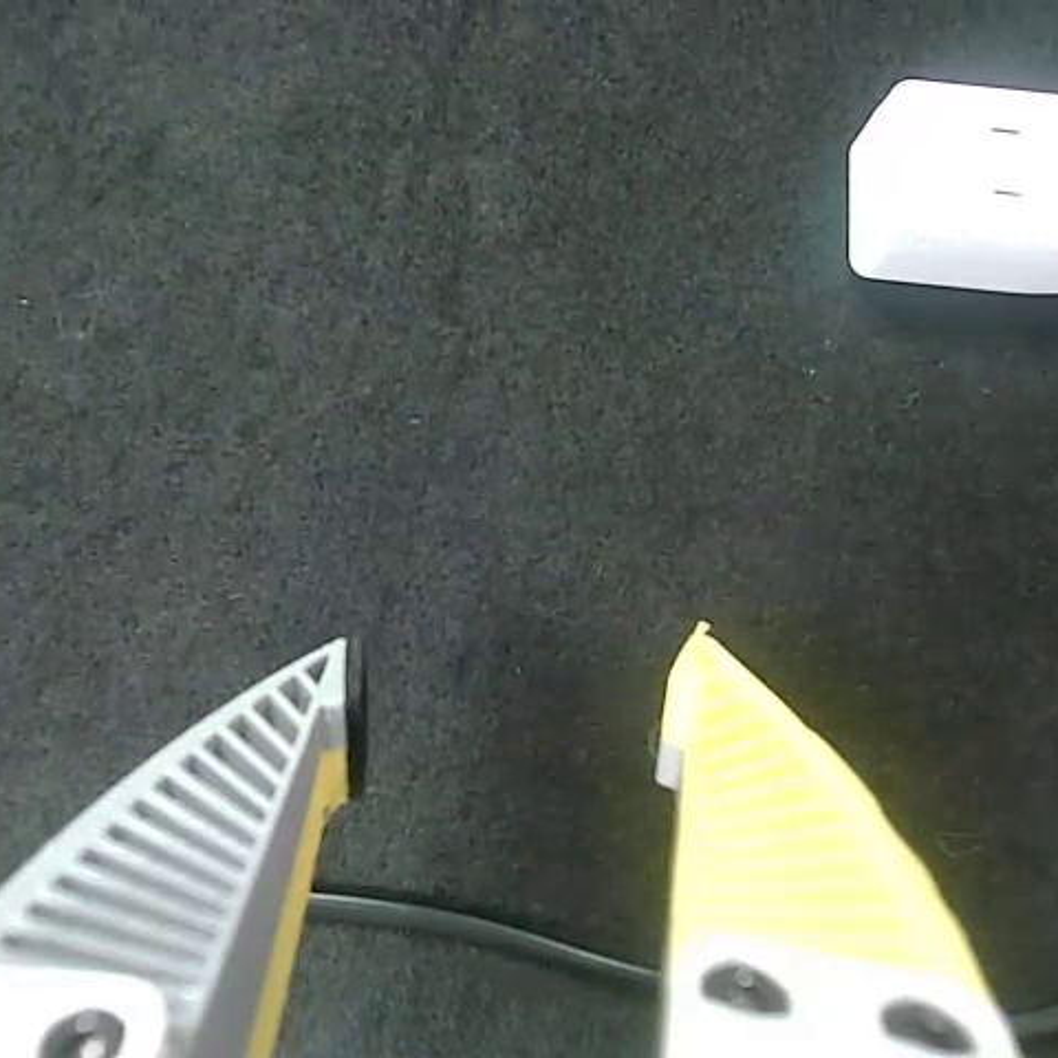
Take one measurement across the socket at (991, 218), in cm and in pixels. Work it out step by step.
Real size ~ 3.4 cm
Opposite edges: (985, 293), (1003, 88)
Size in pixels = sqrt((1003 - 985)**2 + (293 - 88)**2) = 206 px
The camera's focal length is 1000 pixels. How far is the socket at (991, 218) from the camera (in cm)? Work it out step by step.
Depth = focal length * real size / size in pixels = 1000 * 3.4 / 206 = 16.5 cm
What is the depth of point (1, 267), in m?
0.187
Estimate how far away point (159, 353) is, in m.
0.183
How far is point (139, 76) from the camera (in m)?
0.195
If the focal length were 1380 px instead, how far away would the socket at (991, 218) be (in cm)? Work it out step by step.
Depth = focal length * real size / size in pixels = 1380 * 3.4 / 206 = 22.8 cm
